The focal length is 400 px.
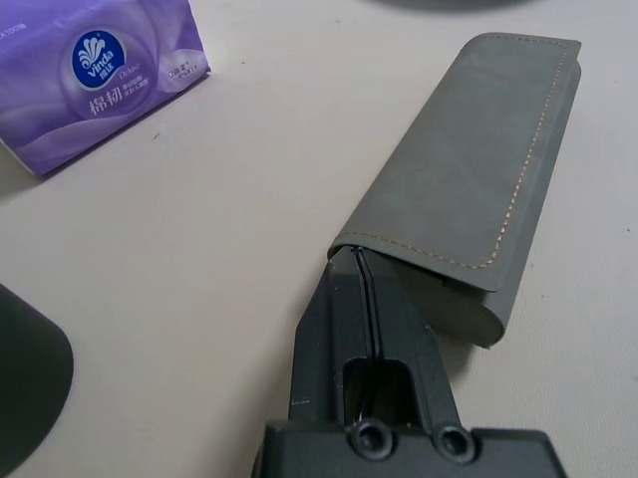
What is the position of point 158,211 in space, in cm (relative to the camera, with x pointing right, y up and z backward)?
(-7.8, 1.4, -18.9)

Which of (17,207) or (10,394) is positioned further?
(17,207)

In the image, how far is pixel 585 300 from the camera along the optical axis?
147 millimetres

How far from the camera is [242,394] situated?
0.136 meters

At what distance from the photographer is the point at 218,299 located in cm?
15.9

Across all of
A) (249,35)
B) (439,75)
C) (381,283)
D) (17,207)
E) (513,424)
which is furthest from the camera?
(249,35)

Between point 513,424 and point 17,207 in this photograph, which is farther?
point 17,207

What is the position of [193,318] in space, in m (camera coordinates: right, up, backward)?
(-0.049, -0.031, -0.155)

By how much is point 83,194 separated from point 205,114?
0.081 meters

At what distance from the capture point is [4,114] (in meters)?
0.175

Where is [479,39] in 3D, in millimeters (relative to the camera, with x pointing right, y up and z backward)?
(79, 98, -188)

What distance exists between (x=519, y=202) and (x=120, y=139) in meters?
0.207

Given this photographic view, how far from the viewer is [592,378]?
0.131 m

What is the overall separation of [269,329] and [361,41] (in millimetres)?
210

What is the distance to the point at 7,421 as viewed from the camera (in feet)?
0.382

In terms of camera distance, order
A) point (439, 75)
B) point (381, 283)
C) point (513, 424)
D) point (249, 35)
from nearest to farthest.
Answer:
1. point (381, 283)
2. point (513, 424)
3. point (439, 75)
4. point (249, 35)

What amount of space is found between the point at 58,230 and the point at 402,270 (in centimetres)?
16.6

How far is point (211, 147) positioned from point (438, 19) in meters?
0.188

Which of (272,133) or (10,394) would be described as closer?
(10,394)

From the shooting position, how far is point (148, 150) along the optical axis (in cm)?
21.4

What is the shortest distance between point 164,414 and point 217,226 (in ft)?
0.268

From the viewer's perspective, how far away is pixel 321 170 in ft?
0.642

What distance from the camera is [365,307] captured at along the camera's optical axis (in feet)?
0.298
